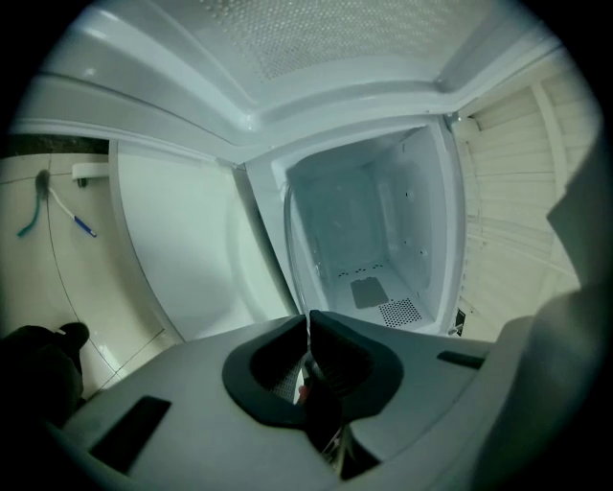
* **foreground pick, the spot at pixel (397, 296) vs the spot at pixel (438, 259):** spot at pixel (438, 259)
* **3D dist the spot at pixel (354, 330) to the spot at pixel (397, 296) (inches):** 10.6
* **closest to lens, the spot at pixel (261, 232) or the spot at pixel (277, 202):** spot at pixel (277, 202)
* **camera range to the spot at pixel (356, 301) (inches):** 12.1
